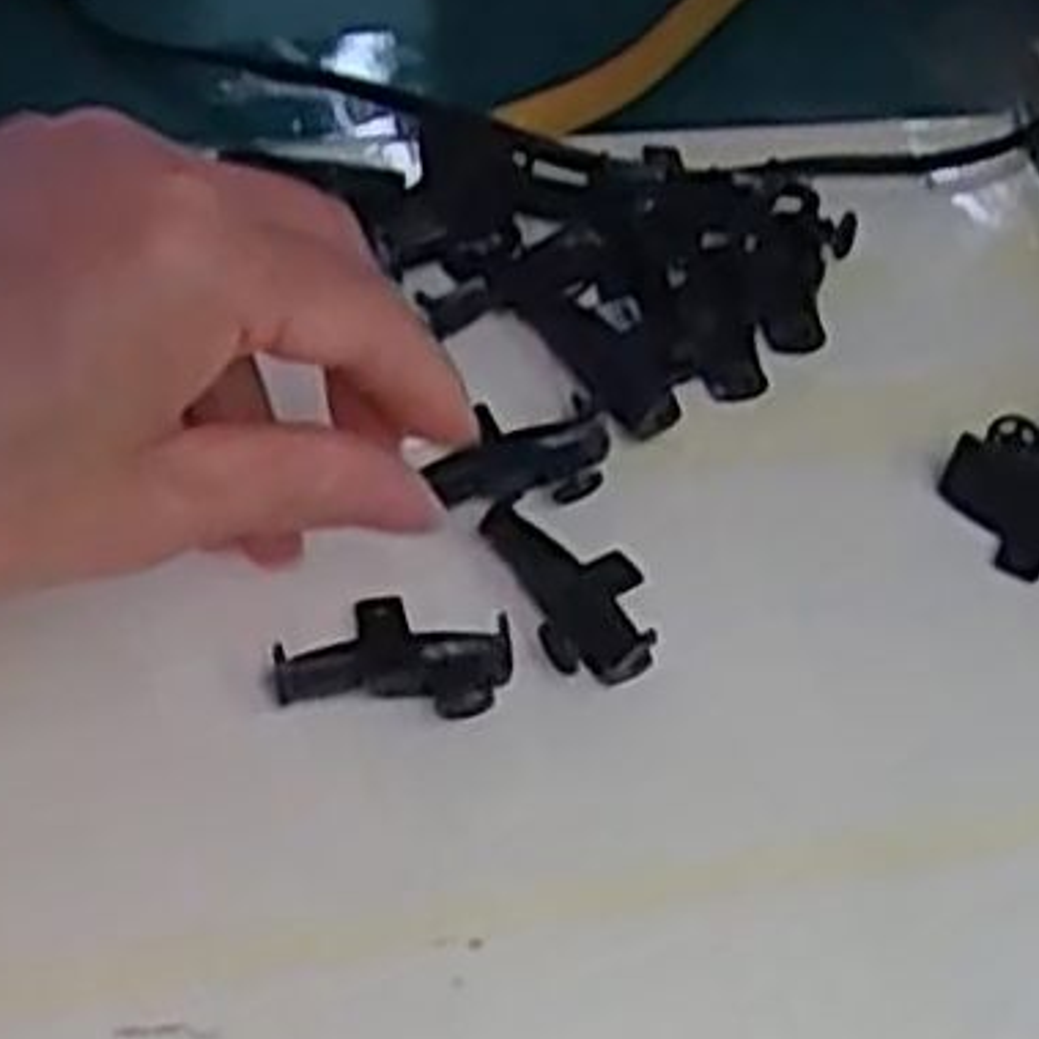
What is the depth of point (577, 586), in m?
0.33
